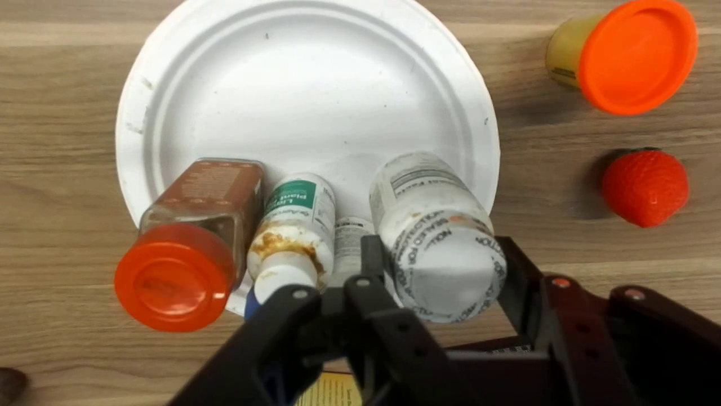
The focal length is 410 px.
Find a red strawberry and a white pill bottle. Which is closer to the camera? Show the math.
Red strawberry: at (646, 188), depth ≈ 23.4 cm
White pill bottle: at (431, 230), depth ≈ 14.0 cm
Comparison: 14.0 < 23.4
Answer: white pill bottle
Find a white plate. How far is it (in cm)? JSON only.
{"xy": [304, 107], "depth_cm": 24.1}
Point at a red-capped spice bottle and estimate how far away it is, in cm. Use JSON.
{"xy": [188, 248], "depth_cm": 15.8}
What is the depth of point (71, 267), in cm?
27.7
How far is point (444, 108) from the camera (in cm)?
23.7
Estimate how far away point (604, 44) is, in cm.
18.7
